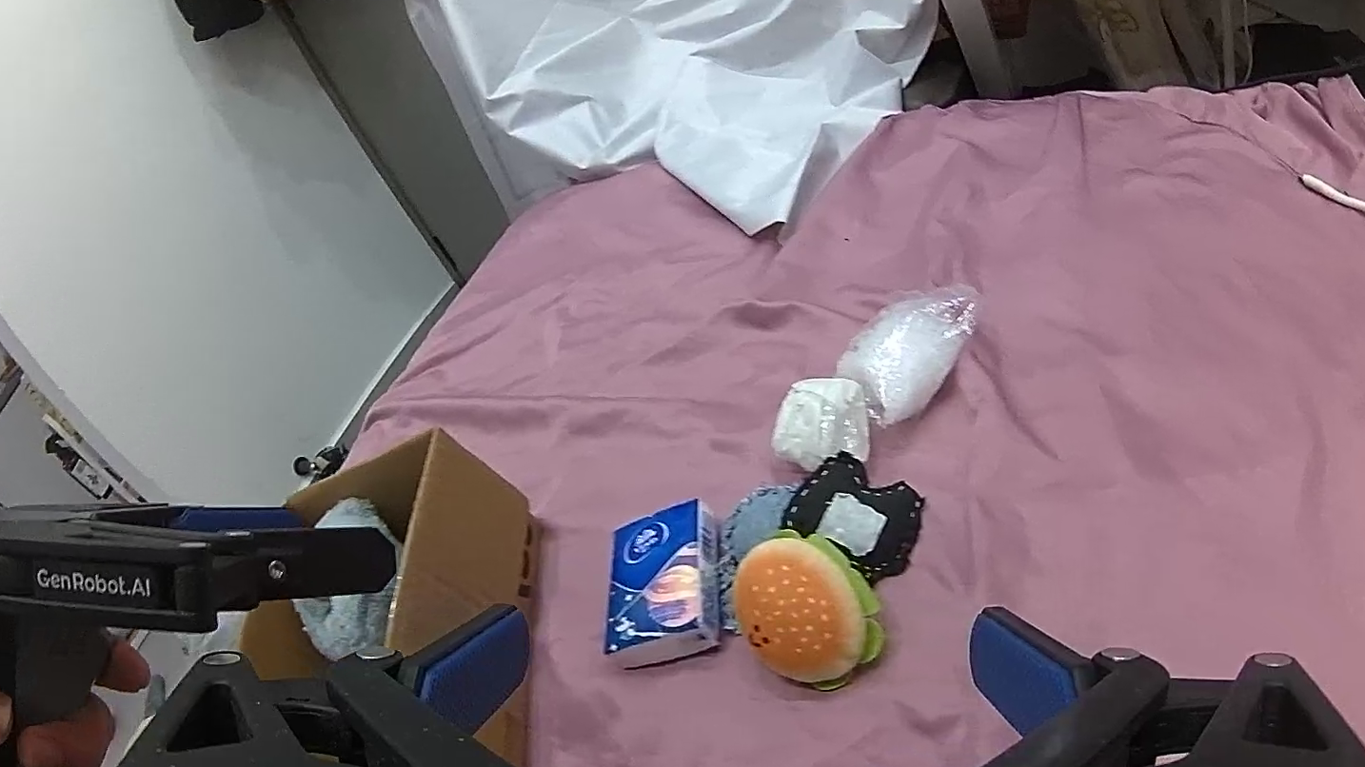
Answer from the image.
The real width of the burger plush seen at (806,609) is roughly 2.0 inches.
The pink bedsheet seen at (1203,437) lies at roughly 11.2 inches from the camera.
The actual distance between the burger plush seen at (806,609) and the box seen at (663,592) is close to 3.1 inches.
